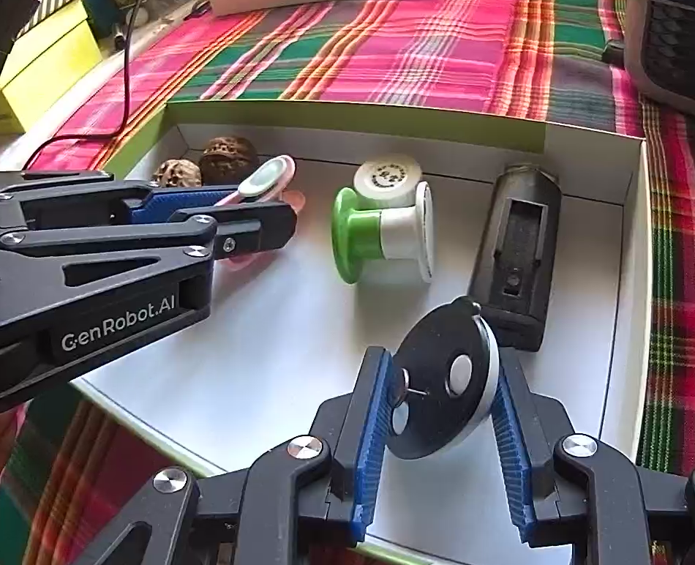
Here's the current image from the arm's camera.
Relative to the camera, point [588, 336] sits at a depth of 0.129 m.
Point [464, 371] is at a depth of 0.105 m.
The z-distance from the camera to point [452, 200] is 0.175 m.
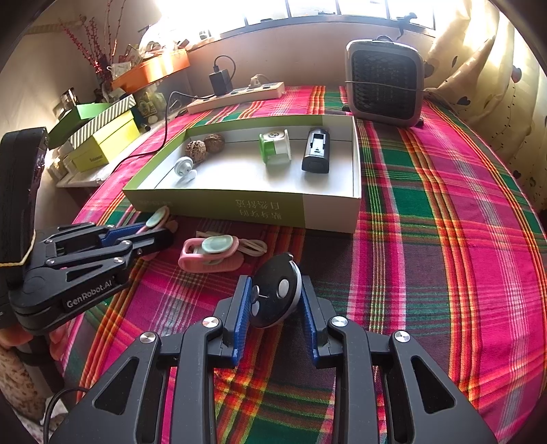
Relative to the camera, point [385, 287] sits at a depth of 0.117 m.
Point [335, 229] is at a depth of 0.146 m.
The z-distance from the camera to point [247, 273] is 0.143 m.
